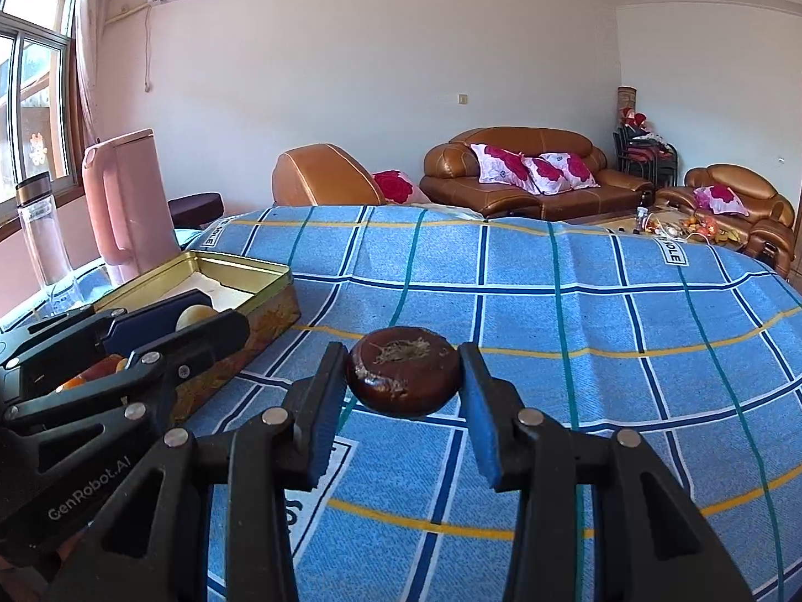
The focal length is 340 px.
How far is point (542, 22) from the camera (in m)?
2.537
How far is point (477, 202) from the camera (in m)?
2.043
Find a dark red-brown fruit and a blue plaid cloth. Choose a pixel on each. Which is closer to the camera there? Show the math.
Dark red-brown fruit: pixel (400, 371), depth ≈ 9.9 cm
Blue plaid cloth: pixel (388, 530), depth ≈ 13.3 cm
Depths: 9.9 < 13.3
Answer: dark red-brown fruit
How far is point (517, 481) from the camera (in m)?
0.061
